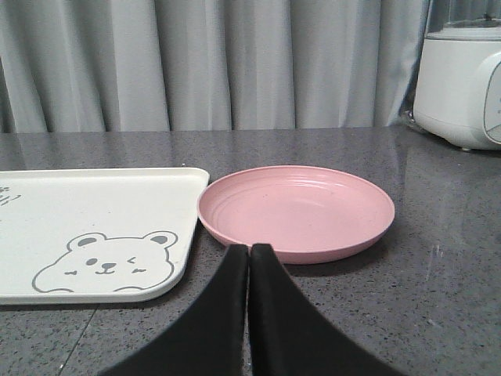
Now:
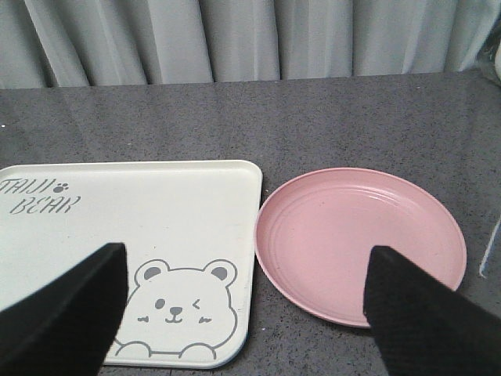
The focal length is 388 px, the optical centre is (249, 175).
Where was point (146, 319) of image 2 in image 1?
[74, 273]
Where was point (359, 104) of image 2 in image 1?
[302, 143]
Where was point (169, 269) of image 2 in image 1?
[106, 239]
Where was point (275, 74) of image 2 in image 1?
[228, 126]
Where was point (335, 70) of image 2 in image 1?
[280, 124]
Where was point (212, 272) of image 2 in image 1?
[152, 239]
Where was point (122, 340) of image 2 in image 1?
[44, 288]
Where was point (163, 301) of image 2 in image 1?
[95, 259]
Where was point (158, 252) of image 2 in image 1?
[96, 228]
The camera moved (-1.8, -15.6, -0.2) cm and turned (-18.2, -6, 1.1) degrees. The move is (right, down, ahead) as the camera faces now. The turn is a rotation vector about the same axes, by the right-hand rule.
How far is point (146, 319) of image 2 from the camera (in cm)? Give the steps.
Match in image 1: (74, 273)
Lens distortion: small
Corrected for the turn = (74, 273) rotated by (18.2, 6, -1.1) degrees = (126, 149)
Shift in y = 149 − 319 = -170 px
Pixels from centre = 149 − 175 = -26 px
Depth = (focal length × move down − pixels from centre × move ahead) / shift = (388 × (-15.6) − (-26) × (-0.2)) / (-170) = (-6052.8 − 5.2) / (-170) = -6058 / (-170) = 35.6 cm
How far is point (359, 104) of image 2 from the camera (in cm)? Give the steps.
Match in image 1: (302, 143)
Lens distortion: small
Corrected for the turn = (302, 143) rotated by (18.2, 6, -1.1) degrees = (349, 7)
Shift in y = 7 − 104 = -97 px
Pixels from centre = 7 − 175 = -168 px
Depth = (focal length × move down − pixels from centre × move ahead) / shift = (388 × (-15.6) − (-168) × (-0.2)) / (-97) = (-6052.8 − 33.6) / (-97) = -6086.4 / (-97) = 62.7 cm
